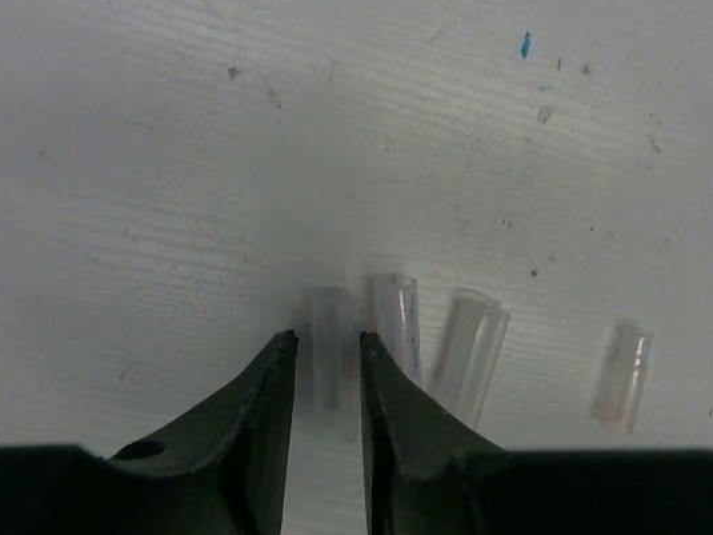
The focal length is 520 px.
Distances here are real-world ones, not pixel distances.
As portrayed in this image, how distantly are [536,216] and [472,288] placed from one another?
28 millimetres

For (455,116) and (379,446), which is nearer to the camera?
(379,446)

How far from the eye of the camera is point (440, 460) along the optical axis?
0.068m

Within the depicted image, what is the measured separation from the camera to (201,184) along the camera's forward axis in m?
0.141

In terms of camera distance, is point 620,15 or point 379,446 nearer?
point 379,446

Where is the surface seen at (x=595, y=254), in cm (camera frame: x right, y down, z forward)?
(7.1, -0.4, 15.3)

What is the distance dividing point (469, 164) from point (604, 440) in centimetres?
10.3

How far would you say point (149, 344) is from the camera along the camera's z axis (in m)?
0.153

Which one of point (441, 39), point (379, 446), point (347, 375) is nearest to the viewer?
point (379, 446)

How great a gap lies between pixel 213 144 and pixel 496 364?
0.345 feet

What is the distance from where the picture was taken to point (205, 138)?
0.138 m

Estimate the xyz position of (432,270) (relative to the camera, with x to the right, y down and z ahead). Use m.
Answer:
(0.022, 0.001, 0.151)

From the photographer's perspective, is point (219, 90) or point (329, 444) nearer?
point (219, 90)

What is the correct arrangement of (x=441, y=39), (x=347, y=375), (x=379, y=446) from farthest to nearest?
(x=347, y=375)
(x=441, y=39)
(x=379, y=446)

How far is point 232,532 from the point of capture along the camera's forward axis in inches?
2.60

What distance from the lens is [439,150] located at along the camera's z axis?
0.142 meters

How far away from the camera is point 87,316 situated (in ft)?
0.490

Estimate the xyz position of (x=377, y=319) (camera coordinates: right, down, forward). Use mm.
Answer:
(6, 15, 154)

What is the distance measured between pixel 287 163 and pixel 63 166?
0.195ft

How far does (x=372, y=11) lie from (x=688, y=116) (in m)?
0.094

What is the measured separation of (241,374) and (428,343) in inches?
2.59

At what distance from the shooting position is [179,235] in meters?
0.145

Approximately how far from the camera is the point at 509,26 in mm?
134
